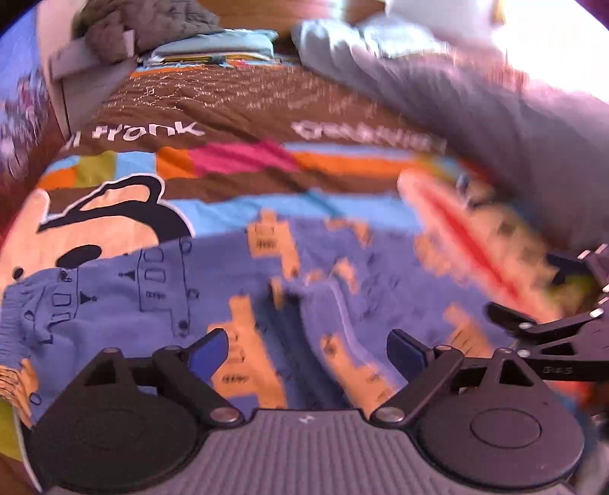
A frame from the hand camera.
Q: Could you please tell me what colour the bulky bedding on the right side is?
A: The bulky bedding is grey.
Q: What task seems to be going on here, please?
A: The gripper seems to be handling or folding a garment on a bed.
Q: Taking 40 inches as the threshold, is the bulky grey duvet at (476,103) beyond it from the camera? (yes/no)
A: no
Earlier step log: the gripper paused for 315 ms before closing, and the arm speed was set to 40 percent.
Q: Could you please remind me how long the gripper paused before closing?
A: 315 ms
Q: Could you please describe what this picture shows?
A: A black and grey gripper is held over a blue printed garment lying on a colourful cartoon bedspread, with a bulky grey cover and some folded fabric further back.
